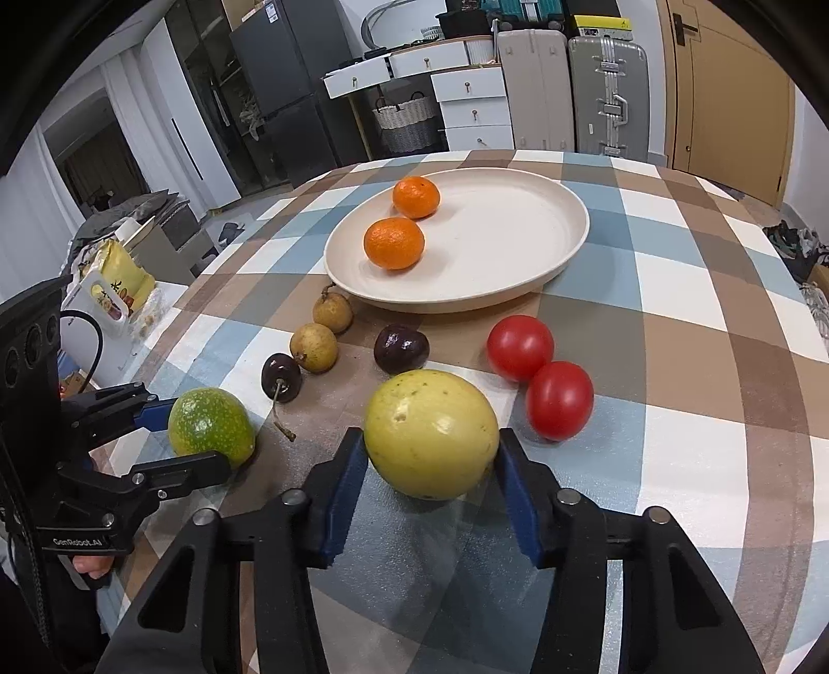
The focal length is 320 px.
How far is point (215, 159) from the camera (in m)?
2.24
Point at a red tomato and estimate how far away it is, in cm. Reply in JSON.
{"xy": [559, 394], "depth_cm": 12.8}
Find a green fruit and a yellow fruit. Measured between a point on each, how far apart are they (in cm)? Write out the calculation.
Green fruit: at (208, 420), depth ≈ 13.4 cm
Yellow fruit: at (430, 429), depth ≈ 9.9 cm
Offset across the image ≈ 11.6 cm
Depth offset = 13.4 − 9.9 = 3.5 cm
Straight-line distance = √(offset across the image² + depth offset²) = √(11.6² + 3.5²) = 12.1 cm
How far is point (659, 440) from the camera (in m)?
0.13
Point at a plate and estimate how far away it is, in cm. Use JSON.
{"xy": [505, 230], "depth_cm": 25.6}
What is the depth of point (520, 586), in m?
0.11
